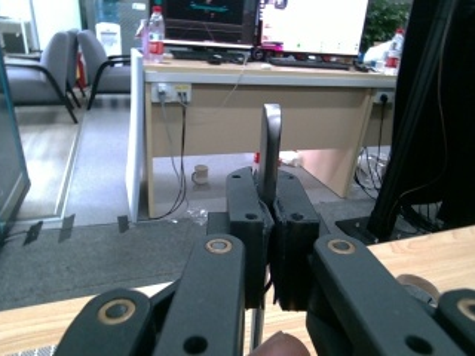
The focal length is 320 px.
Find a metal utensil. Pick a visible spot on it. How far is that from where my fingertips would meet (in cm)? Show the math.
Where the fingertips would meet: pixel (260, 196), depth ≈ 11.2 cm
Metal utensil: pixel (269, 144), depth ≈ 8.9 cm
Forward = object depth − fingertip depth = 8.9 − 11.2 = -2.3 cm
Right of the fingertips ≈ 0.0 cm
Down from the fingertips ≈ -1.6 cm
Total distance = √(forward² + right² + down²) = √((-2.3)² + 0.0² + (-1.6)²) = 2.8 cm
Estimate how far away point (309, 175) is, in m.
2.252
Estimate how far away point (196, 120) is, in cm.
147.3
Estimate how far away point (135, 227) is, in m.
1.550
